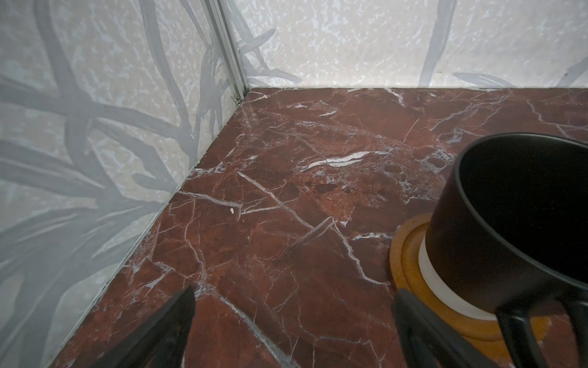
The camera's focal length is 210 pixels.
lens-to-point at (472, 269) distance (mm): 114
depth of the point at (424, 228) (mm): 202
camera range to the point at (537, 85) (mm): 351
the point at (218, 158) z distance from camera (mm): 330
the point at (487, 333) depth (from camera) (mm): 150
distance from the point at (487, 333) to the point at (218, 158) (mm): 346
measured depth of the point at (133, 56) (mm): 283
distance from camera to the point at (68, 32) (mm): 221
